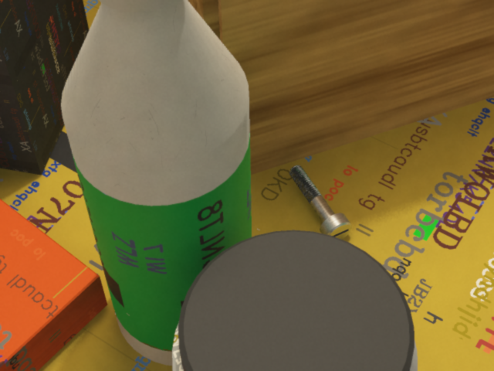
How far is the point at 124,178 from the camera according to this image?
11.91 inches

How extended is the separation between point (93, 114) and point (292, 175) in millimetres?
194

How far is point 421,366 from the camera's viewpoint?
0.413 metres

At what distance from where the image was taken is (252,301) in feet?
1.016

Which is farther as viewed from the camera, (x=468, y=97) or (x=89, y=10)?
(x=89, y=10)

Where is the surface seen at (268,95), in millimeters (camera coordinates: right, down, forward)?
(11, -45, 438)

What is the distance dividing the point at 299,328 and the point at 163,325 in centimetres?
9.8

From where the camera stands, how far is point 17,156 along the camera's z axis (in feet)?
1.558

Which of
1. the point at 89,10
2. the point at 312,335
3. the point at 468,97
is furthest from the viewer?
the point at 89,10

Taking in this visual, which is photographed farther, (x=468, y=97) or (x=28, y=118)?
(x=468, y=97)

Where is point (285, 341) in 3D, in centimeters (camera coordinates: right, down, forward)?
(1.3, 5.3, 30.0)

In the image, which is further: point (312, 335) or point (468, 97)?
point (468, 97)

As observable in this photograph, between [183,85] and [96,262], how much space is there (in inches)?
7.37

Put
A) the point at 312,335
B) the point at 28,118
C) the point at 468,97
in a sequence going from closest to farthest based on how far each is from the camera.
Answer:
the point at 312,335, the point at 28,118, the point at 468,97

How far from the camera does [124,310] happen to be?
390mm

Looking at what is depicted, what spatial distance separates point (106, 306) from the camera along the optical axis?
435 mm

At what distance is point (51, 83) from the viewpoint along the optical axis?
1.563 ft

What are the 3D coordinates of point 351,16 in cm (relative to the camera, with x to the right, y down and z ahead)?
(5.0, -8.0, 41.8)

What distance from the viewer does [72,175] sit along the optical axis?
0.485 metres

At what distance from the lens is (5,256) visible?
0.419 meters

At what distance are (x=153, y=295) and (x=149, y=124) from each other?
0.099 meters

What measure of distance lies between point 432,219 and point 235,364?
0.660 ft

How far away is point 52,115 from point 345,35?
0.169m
